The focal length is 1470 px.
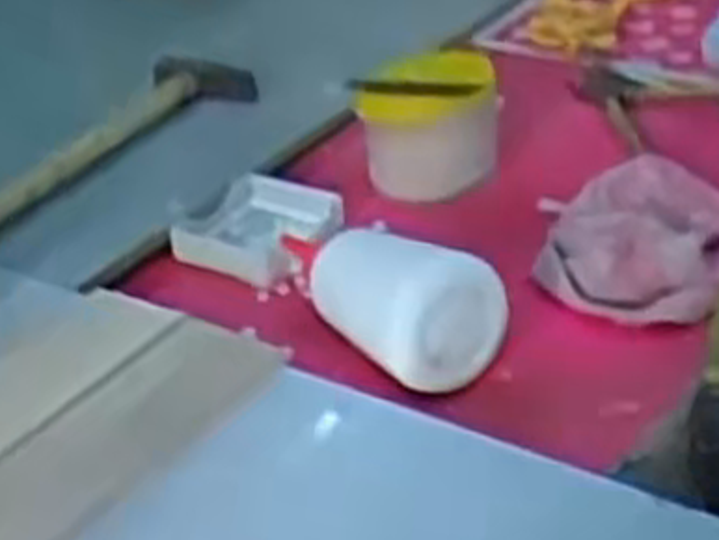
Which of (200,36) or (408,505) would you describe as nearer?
(408,505)

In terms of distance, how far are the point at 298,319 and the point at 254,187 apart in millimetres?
159

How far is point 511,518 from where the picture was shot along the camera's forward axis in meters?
0.57

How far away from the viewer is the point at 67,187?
2.737ft

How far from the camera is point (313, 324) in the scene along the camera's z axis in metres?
0.72

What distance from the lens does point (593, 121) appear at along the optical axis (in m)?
0.92

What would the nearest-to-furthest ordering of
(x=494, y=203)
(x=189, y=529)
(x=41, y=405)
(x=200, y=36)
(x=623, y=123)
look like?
1. (x=189, y=529)
2. (x=41, y=405)
3. (x=494, y=203)
4. (x=623, y=123)
5. (x=200, y=36)

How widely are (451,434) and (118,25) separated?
2.039 ft

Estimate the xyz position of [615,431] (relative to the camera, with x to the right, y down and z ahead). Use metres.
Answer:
(0.112, 0.070, 0.657)

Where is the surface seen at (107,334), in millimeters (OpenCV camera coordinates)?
(-123, 31, 711)

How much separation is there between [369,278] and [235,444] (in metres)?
0.12

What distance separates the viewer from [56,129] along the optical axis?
3.842 feet

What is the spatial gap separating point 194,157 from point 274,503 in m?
0.33

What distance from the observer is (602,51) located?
0.99m

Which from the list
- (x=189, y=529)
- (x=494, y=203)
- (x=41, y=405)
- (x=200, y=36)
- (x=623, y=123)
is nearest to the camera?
(x=189, y=529)

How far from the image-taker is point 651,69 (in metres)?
0.98

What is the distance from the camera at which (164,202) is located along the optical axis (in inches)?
33.55

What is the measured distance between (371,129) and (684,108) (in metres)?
0.20

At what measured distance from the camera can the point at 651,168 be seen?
774 millimetres

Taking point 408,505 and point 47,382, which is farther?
point 47,382

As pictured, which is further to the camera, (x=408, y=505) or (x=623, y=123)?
(x=623, y=123)

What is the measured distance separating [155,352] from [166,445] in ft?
0.26

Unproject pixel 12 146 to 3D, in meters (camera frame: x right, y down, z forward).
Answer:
(-0.283, -0.101, 1.179)
